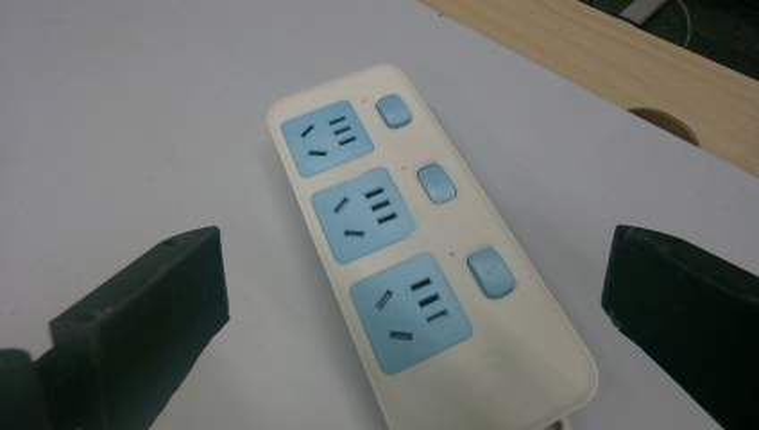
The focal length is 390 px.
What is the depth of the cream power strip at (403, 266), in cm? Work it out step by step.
Real size ≈ 7.0 cm
Edge pixels: (334, 294), (506, 226)
Size in the image = √((506 − 334)² + (294 − 226)²) = 185 px
Distance from the camera = focal length × real size / size in the image = 390 × 7.0 / 185 = 14.8 cm
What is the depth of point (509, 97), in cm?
21.8
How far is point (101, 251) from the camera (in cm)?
18.6
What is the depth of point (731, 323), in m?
0.064
